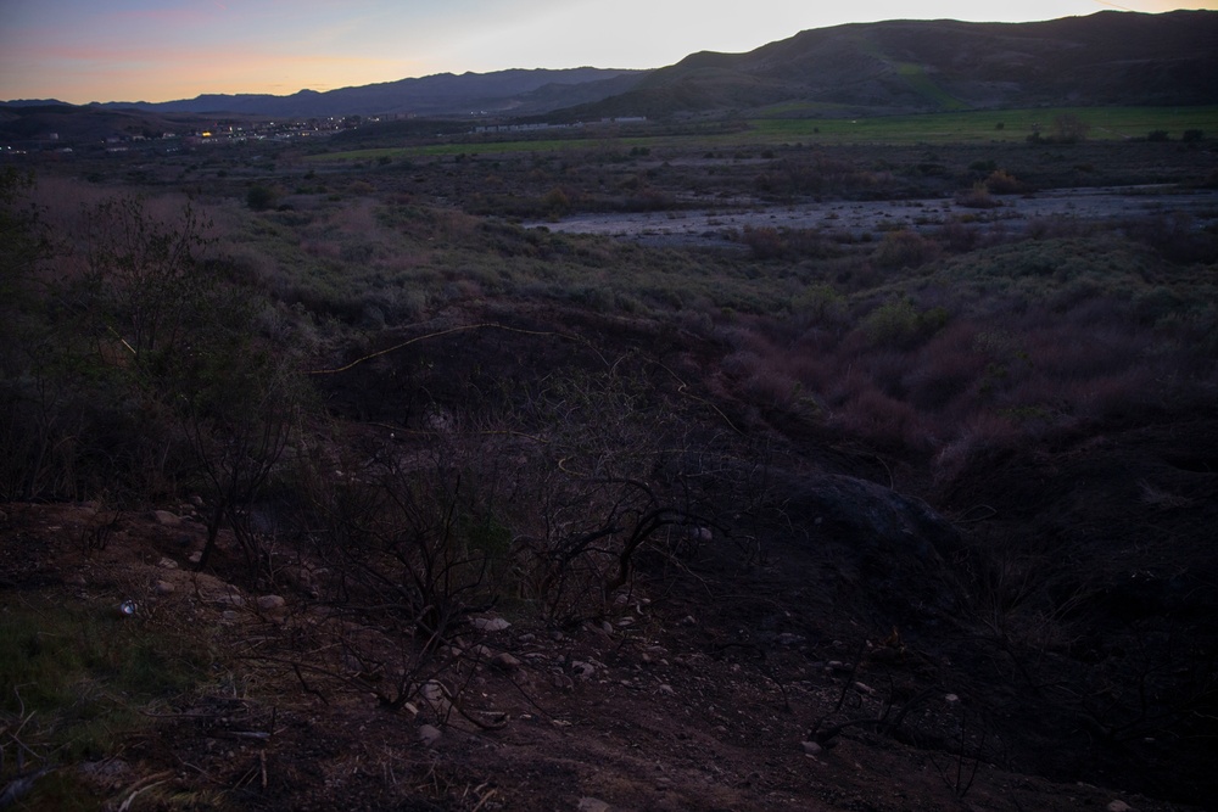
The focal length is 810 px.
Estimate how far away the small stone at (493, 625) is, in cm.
456.2
